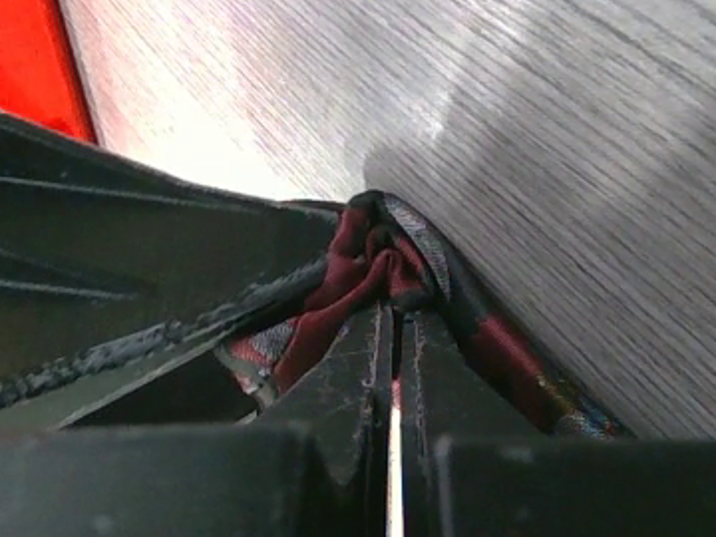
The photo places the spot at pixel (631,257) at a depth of 10.0 cm.
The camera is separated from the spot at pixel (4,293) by 12.5 cm.
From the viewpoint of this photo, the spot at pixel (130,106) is 29.1 cm away.
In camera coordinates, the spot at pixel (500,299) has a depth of 13.2 cm.
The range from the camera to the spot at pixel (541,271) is 11.8 cm.
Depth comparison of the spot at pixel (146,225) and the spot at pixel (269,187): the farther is the spot at pixel (269,187).
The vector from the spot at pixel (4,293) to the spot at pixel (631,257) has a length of 9.4 cm.
